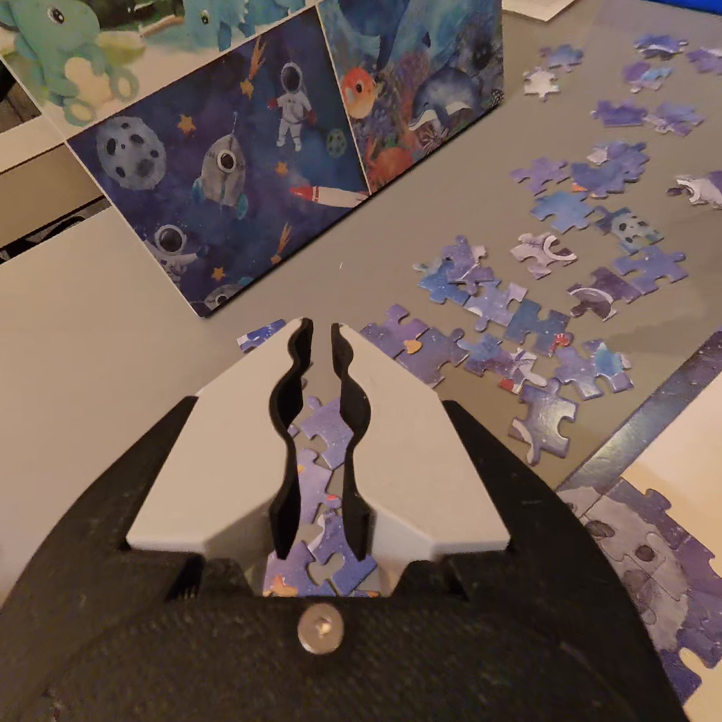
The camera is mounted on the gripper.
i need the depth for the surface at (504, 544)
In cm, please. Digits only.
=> 6.6
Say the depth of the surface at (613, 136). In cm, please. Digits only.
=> 30.8
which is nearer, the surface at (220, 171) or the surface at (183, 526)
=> surface at (183, 526)
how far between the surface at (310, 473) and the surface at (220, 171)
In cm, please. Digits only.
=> 17.2
